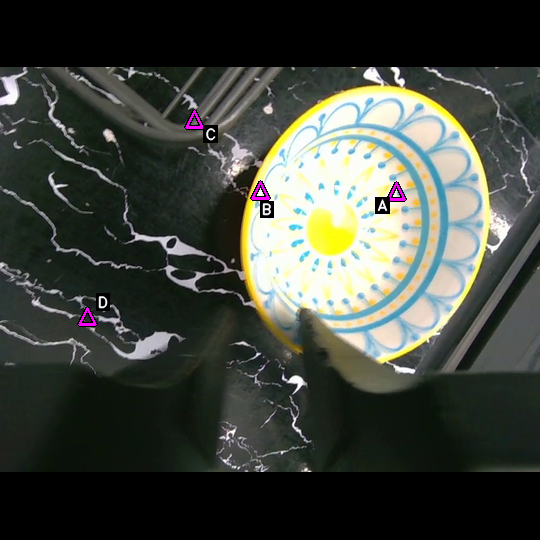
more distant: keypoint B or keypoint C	keypoint C
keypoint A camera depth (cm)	17.5
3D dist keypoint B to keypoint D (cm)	13.2
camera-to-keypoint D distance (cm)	18.8
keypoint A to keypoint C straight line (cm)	11.8
